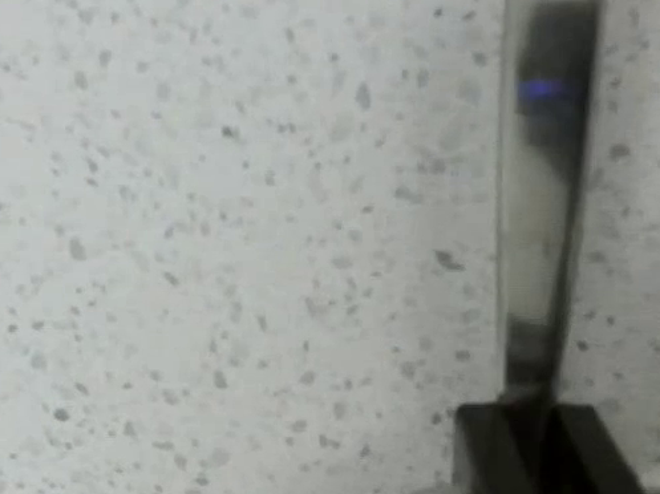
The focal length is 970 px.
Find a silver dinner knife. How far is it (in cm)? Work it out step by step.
Position in the image: (546, 142)
Edges: (500, 152), (585, 158)
Size in pixels = √((585 − 500)² + (158 − 152)²) = 85 px
True size ≈ 1.3 cm
Depth = focal length × true size / size in pixels = 970 × 1.3 / 85 = 14.8 cm
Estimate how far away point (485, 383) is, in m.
0.173
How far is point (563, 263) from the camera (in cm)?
15.9
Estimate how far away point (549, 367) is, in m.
0.164
